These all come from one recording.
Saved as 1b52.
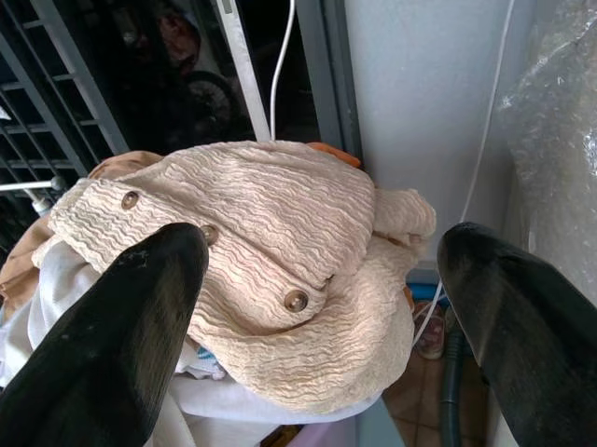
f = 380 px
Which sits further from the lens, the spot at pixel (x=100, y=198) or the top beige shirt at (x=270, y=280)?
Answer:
spot at pixel (x=100, y=198)
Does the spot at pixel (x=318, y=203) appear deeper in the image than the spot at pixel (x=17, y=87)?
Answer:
No.
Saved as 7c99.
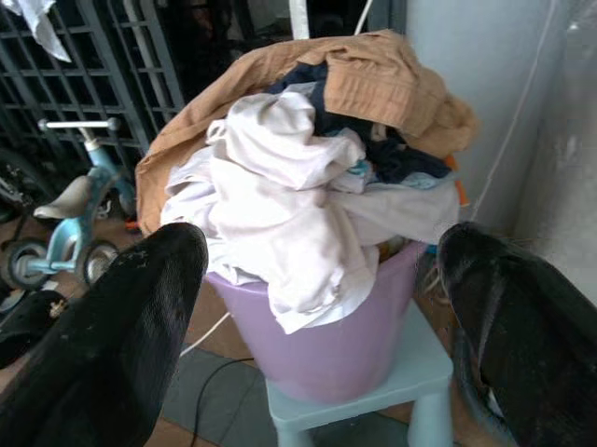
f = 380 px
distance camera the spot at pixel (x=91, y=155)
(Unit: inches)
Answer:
53.2
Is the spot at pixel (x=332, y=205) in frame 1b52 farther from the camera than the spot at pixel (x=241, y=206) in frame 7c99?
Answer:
No.
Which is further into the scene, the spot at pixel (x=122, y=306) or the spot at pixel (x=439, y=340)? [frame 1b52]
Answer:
spot at pixel (x=439, y=340)
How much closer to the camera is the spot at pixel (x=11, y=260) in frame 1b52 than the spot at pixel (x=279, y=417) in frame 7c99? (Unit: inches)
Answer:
10.1
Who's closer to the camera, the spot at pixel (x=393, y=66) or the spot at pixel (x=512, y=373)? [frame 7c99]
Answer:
spot at pixel (x=512, y=373)
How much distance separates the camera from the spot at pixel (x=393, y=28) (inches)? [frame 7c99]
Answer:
35.3
